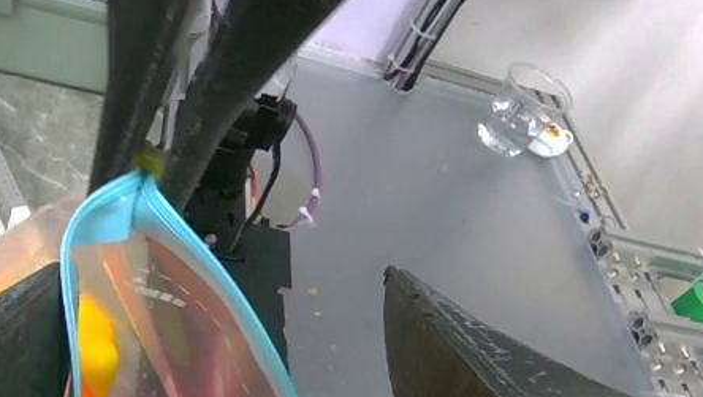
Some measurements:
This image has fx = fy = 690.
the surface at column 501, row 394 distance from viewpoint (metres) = 0.08
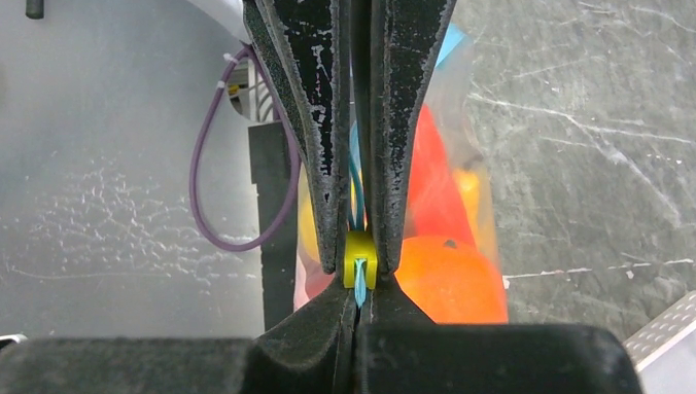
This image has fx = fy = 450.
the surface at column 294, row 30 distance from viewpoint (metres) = 0.08
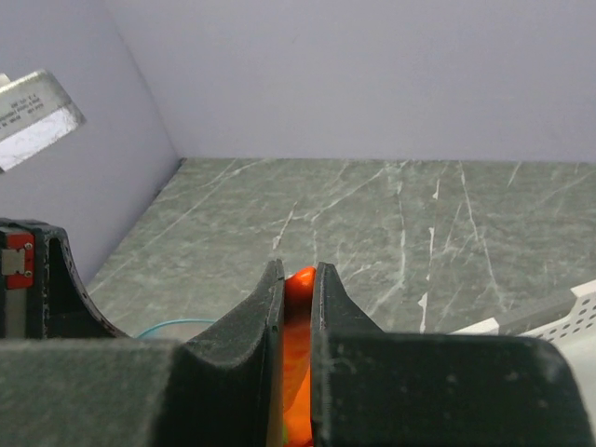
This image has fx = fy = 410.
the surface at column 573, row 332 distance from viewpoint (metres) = 0.39
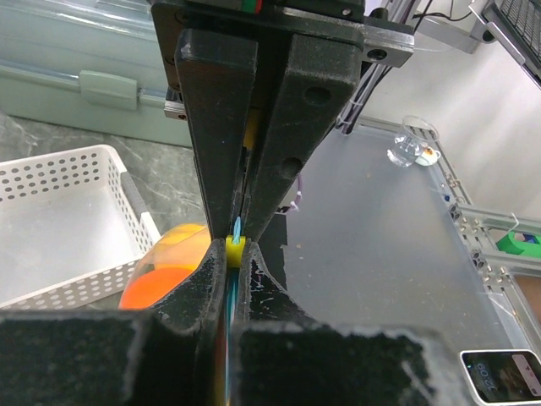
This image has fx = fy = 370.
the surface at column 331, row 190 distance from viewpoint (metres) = 0.74
